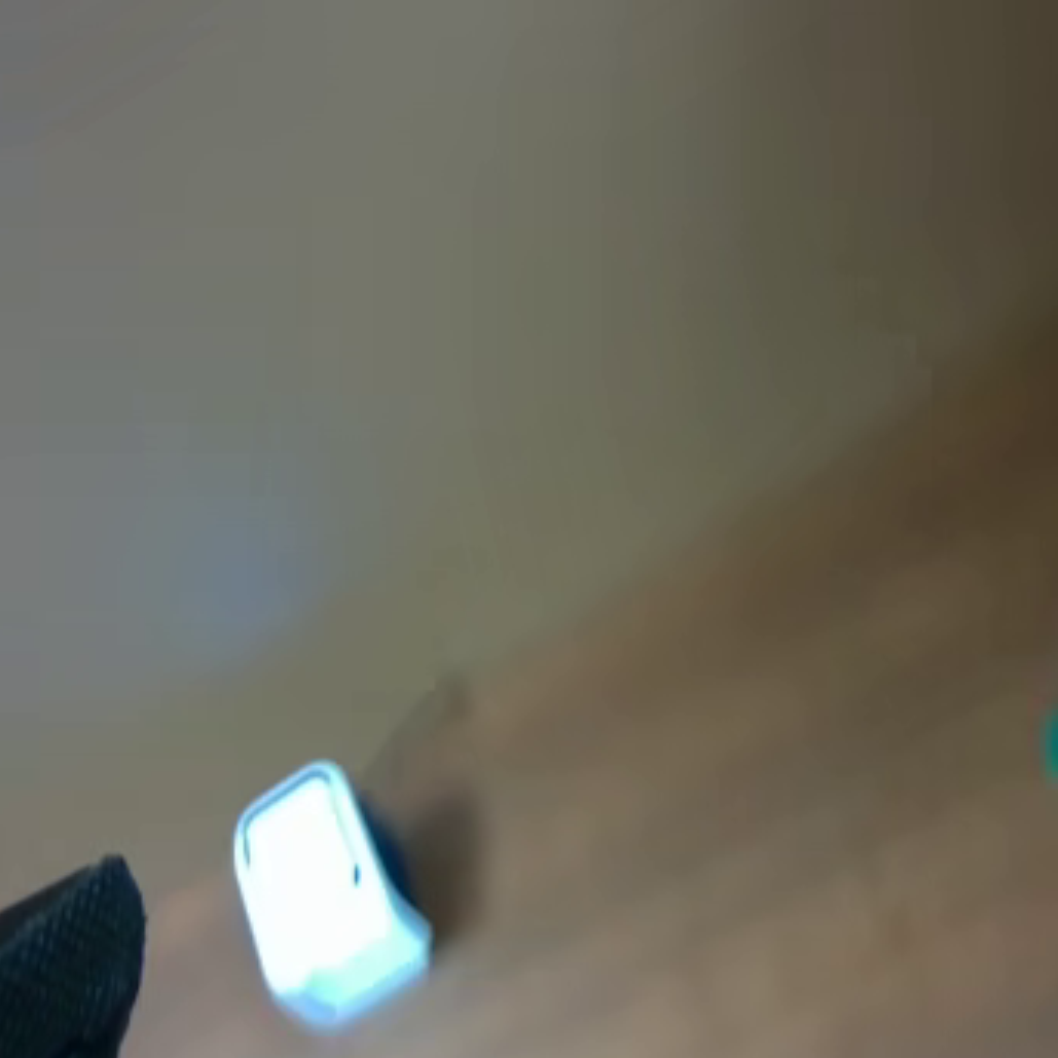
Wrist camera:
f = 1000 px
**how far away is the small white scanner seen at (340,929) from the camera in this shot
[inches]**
Somewhere near 23.5 in.

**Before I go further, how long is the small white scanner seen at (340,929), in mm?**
146 mm.

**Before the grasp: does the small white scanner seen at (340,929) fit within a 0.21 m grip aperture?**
Yes

